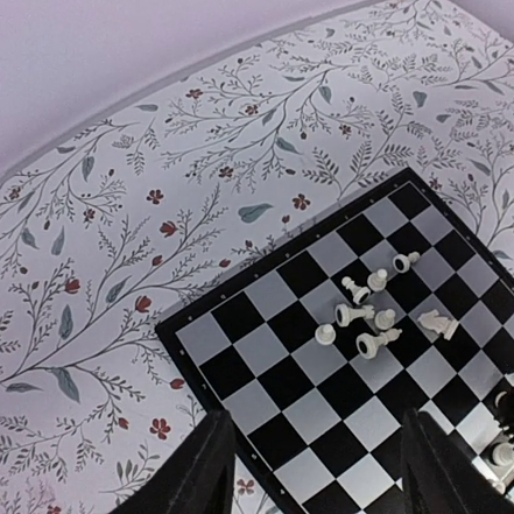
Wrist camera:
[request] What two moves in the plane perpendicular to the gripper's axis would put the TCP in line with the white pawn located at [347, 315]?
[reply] Right 2.2 centimetres / down 9.7 centimetres.
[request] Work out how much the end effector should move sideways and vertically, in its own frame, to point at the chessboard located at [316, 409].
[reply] Left 0.1 centimetres / down 15.0 centimetres.
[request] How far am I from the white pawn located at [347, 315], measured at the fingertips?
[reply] 20.1 centimetres.
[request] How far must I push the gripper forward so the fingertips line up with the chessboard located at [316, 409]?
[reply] 12.6 centimetres.
